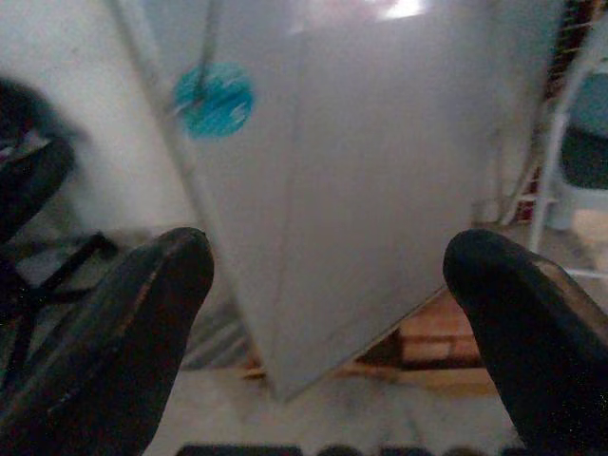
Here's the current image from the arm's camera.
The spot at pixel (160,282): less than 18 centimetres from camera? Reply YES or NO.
YES.
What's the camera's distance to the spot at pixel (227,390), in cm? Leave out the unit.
91.0
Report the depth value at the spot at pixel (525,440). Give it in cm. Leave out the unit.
7.3
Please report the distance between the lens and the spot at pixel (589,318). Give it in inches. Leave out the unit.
2.5
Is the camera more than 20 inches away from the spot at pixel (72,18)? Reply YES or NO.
YES.
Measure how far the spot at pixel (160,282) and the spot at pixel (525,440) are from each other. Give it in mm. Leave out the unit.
76
